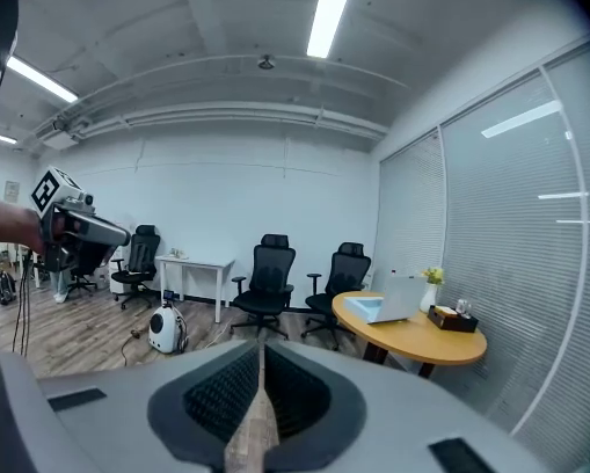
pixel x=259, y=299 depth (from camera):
6ft
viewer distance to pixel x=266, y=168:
8ft
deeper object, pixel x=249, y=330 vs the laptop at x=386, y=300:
pixel x=249, y=330
